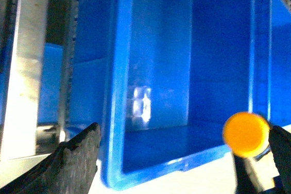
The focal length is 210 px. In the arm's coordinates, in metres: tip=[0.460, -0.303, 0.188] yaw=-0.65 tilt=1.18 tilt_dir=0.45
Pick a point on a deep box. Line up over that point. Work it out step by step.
Deep box: pixel (154, 61)
Spot straight below the gripper: (19, 158)
Error right in the image ≈ 0.197 m
Error up in the image ≈ 0.223 m
Image right, in the arm's axes = (cos(yaw), sin(yaw)) = (cos(-0.65), sin(-0.65)) = (0.796, -0.605)
Image up, in the arm's axes = (-sin(yaw), cos(yaw)) = (0.605, 0.796)
Move = error right · image right + error up · image up = 0.197 · (0.796, -0.605) + 0.223 · (0.605, 0.796) = (0.292, 0.058) m
New position = tip + move = (0.460, -0.303) + (0.292, 0.058) = (0.752, -0.245) m
Length of the move = √(0.292² + 0.058²) = 0.298 m
Lined up before moving (within 0.02 m)? 0.298 ≥ 0.02, so no
